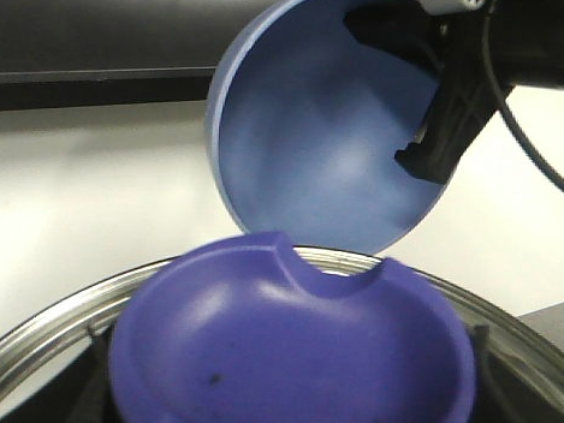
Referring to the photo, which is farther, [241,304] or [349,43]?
[349,43]

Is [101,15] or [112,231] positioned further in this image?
[112,231]

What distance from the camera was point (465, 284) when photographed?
0.677 meters

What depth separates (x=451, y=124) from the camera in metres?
0.254

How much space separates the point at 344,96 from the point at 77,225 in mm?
244

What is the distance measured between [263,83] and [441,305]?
0.724 feet

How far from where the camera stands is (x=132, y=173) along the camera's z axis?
474 millimetres

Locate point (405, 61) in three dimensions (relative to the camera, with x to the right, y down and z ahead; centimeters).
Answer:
(6.8, -8.3, 32.4)

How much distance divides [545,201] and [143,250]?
472mm

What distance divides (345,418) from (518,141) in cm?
19.2

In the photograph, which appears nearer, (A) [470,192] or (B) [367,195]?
(B) [367,195]

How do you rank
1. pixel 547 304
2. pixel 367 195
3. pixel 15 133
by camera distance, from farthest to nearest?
pixel 547 304, pixel 15 133, pixel 367 195

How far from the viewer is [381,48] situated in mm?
318

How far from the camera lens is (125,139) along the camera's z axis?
0.464 m

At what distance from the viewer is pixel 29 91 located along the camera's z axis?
0.359 meters

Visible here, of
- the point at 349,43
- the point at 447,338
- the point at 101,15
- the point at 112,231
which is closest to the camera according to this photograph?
the point at 447,338

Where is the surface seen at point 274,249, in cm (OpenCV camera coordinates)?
(-0.2, 0.8, 13.0)

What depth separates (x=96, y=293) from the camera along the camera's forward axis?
185 millimetres

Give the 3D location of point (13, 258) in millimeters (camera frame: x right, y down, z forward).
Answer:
(-201, 35, 453)

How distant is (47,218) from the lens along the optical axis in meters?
0.455

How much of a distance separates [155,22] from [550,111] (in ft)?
1.518

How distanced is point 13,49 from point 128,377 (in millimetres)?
325

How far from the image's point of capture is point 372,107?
34.4 cm
